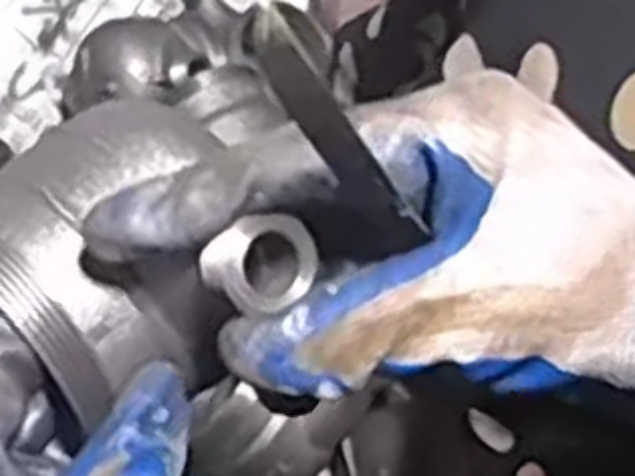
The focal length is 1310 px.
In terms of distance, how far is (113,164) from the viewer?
1.089ft

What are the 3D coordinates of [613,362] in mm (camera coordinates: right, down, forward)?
(67, 28, 303)

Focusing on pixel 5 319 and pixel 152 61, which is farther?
pixel 152 61

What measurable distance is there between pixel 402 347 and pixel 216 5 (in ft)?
2.03

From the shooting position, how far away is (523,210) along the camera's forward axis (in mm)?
298

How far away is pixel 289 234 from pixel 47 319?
0.06 m

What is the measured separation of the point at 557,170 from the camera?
30.1cm

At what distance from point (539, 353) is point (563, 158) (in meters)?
0.04

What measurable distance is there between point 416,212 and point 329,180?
0.02m

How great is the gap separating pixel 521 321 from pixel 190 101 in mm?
504

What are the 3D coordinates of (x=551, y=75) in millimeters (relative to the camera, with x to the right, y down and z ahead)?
(83, -58, 484)

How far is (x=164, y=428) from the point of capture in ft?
1.03

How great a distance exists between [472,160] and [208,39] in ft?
1.80

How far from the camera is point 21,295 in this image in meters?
0.32

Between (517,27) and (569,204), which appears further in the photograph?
(517,27)

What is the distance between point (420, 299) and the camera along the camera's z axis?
29.4 cm

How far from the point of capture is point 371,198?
0.30 metres

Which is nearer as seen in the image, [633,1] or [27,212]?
[27,212]

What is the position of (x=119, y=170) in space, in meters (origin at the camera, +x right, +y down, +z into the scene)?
(-0.050, -0.017, 0.330)

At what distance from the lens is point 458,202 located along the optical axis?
0.30 metres

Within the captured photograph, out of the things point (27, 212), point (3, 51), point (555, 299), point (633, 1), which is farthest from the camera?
point (3, 51)

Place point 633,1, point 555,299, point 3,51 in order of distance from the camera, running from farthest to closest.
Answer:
point 3,51, point 633,1, point 555,299

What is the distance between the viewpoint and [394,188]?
30.0 centimetres
